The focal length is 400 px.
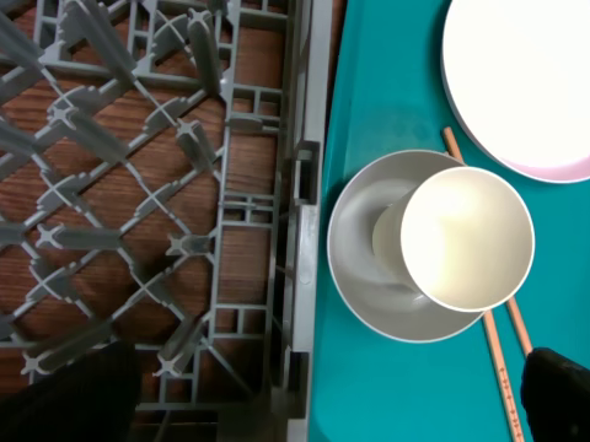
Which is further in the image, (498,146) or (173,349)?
(498,146)

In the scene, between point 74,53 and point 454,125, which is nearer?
point 74,53

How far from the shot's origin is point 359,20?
0.965 ft

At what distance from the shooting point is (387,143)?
293 millimetres

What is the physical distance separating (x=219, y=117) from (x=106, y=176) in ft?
0.270

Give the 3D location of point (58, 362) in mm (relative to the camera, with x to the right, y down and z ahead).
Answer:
(-102, 62, 182)

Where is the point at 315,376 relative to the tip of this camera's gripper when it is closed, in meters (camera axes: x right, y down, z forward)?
(0.006, 0.074, 0.182)

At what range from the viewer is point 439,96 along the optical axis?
0.983ft

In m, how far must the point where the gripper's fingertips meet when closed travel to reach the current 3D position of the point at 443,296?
0.125

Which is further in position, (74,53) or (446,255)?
(74,53)

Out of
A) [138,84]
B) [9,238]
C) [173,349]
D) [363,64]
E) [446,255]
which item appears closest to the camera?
[173,349]

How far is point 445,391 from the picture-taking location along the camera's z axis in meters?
0.286

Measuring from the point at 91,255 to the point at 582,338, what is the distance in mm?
369

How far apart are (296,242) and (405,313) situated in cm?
12.8

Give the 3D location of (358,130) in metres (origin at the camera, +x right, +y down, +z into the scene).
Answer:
(0.047, -0.066, 0.291)

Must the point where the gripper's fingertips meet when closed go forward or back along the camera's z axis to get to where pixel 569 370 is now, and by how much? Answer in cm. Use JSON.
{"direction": "back", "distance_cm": 2.0}

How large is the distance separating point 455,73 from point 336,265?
0.171 m

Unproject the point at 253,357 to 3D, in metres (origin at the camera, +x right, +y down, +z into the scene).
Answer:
(-0.026, 0.090, 0.265)

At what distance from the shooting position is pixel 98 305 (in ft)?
0.868

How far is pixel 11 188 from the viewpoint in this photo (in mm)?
263

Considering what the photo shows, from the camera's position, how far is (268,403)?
0.771ft

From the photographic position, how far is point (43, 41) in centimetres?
25.9

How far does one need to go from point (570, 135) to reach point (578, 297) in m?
0.133

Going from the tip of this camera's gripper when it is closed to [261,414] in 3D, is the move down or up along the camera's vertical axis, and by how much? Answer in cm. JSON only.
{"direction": "down", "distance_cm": 8.0}

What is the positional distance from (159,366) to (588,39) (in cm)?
41.5

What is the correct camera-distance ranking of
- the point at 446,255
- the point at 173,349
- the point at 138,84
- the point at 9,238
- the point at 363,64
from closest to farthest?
the point at 173,349
the point at 446,255
the point at 9,238
the point at 138,84
the point at 363,64

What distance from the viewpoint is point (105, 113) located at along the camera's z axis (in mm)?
273
